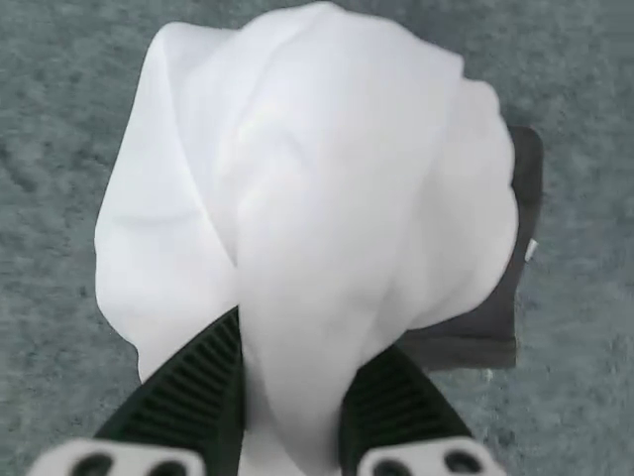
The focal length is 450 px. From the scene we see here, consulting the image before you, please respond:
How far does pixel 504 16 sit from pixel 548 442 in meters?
0.315

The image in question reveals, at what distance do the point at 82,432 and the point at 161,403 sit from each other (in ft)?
0.764

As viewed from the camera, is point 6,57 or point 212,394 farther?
point 6,57

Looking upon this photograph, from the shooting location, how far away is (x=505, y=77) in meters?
0.321

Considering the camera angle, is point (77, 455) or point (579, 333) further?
point (579, 333)

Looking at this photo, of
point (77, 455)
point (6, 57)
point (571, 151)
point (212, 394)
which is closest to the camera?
point (77, 455)

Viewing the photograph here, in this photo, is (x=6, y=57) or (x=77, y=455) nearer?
(x=77, y=455)

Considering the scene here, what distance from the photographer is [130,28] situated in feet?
0.889

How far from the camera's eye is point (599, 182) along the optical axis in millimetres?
340

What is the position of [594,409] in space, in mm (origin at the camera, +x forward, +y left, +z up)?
(344, -206, -131)

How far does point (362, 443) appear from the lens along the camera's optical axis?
0.268 ft

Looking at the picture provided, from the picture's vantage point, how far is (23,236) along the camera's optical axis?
0.262 m

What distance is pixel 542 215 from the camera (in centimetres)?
33.1

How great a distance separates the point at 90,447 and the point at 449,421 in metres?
0.063

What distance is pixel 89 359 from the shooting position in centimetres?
27.1

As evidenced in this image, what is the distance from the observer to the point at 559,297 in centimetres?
33.6

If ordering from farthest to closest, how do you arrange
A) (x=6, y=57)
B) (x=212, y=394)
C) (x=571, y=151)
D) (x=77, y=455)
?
(x=571, y=151)
(x=6, y=57)
(x=212, y=394)
(x=77, y=455)

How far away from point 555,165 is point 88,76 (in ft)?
1.050

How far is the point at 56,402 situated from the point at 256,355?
8.85 inches

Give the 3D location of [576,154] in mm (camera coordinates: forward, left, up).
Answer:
(335, -186, 63)

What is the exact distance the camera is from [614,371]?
34.6cm

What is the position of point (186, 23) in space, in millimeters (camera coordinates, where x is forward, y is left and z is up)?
(277, 87, 133)

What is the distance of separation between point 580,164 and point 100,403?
36.8 centimetres
